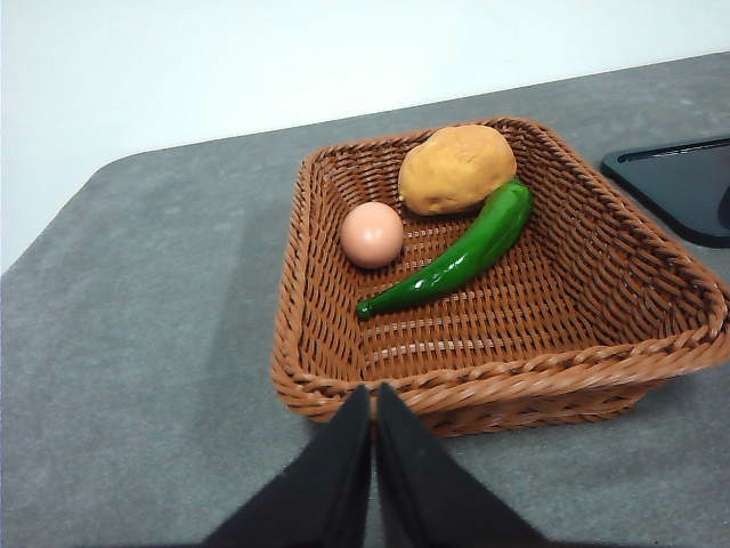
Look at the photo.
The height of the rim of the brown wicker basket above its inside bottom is 2.1 inches.
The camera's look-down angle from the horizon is 33 deg.
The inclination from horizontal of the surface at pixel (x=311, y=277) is 67 deg.
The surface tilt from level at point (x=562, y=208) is 67 deg.
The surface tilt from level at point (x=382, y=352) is 3 deg.
